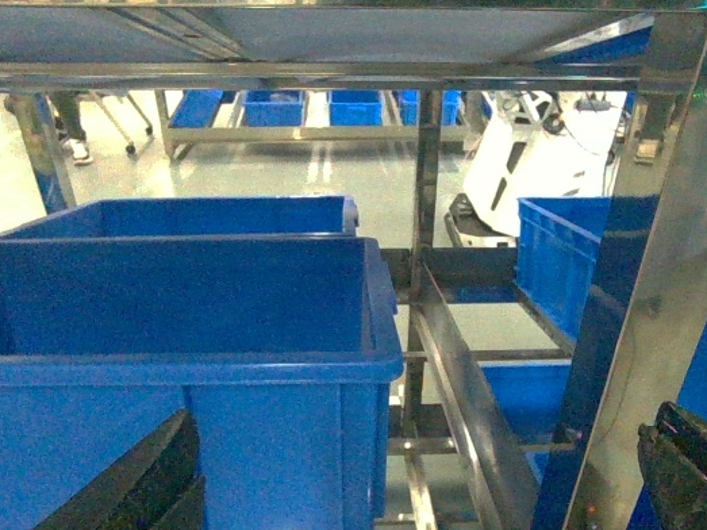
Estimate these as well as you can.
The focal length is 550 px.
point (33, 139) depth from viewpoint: 948mm.
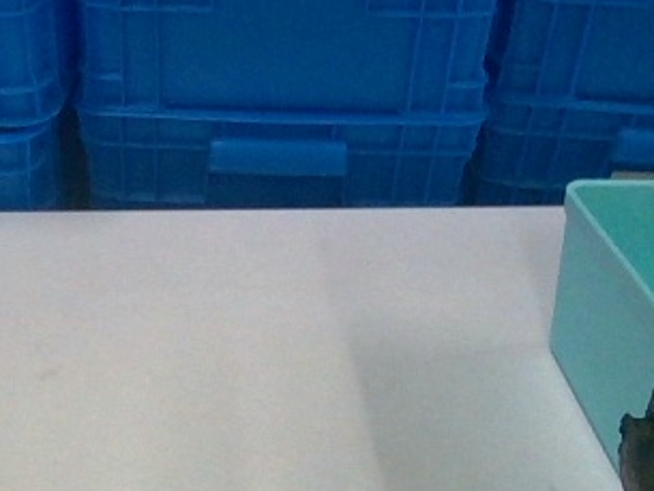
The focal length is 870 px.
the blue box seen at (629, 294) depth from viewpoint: 412mm.
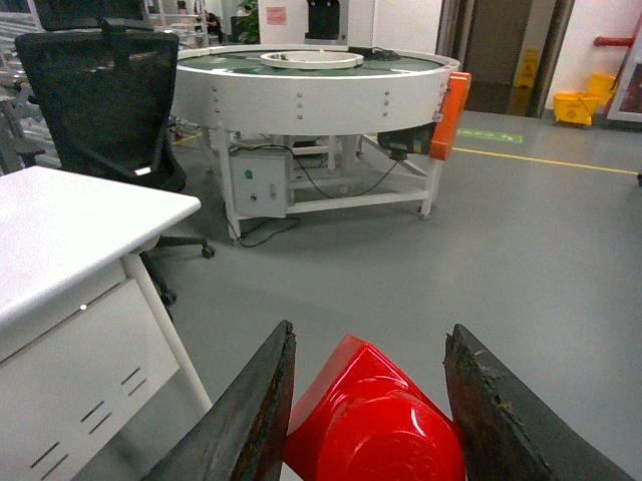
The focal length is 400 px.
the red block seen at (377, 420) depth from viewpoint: 70mm.
